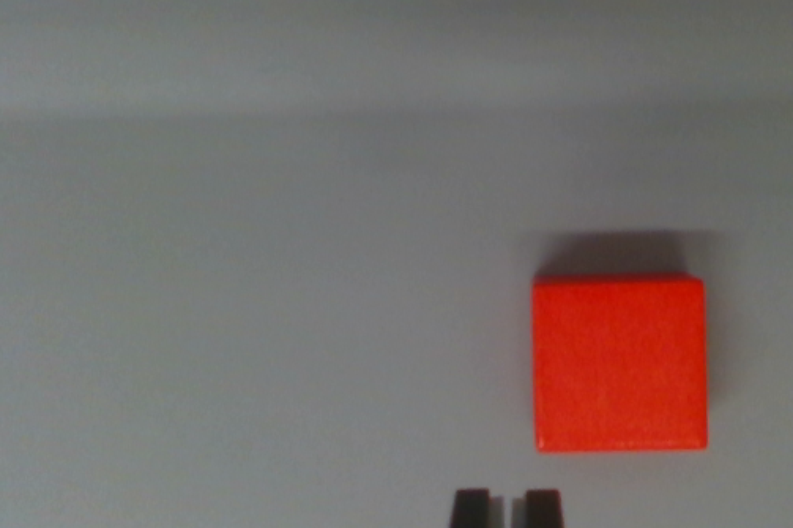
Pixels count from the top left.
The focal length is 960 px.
How wide does the red block measure? No need to be exact.

roughly 2 inches

Depth estimate for the red block, please. No need to be exact.

roughly 10 inches

